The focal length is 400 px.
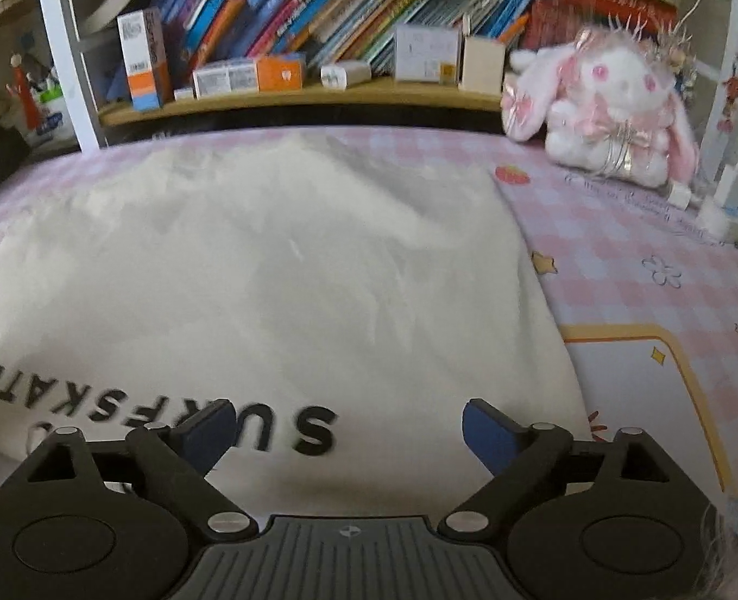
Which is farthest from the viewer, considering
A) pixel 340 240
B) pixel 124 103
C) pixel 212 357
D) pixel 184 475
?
pixel 124 103

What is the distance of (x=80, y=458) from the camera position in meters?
0.06

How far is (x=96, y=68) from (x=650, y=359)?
28.52 inches

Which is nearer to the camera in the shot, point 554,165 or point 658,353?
point 658,353

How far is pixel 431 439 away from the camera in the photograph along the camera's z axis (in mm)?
177

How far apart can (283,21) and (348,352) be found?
45.4 cm

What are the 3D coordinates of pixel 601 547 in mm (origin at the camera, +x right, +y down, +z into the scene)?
(36, 37, 45)

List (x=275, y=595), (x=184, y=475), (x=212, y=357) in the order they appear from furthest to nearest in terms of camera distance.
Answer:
1. (x=212, y=357)
2. (x=184, y=475)
3. (x=275, y=595)

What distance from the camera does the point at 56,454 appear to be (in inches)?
2.43

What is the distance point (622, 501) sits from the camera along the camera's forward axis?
54mm

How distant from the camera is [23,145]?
1.550ft

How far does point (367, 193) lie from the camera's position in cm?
28.2

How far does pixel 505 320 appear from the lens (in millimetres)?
217

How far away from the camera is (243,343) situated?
0.21 m

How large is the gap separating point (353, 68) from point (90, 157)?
1.238 feet

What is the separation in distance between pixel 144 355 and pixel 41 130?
0.60 m

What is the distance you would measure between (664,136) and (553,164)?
14.3 cm

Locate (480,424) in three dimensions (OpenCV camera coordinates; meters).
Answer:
(0.034, 0.037, 0.114)

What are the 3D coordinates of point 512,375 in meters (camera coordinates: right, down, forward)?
(0.074, 0.038, 0.197)

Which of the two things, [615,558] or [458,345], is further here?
[458,345]

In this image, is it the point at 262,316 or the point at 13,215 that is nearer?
the point at 262,316

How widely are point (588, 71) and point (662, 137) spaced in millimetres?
108

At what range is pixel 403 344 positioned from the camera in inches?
8.41
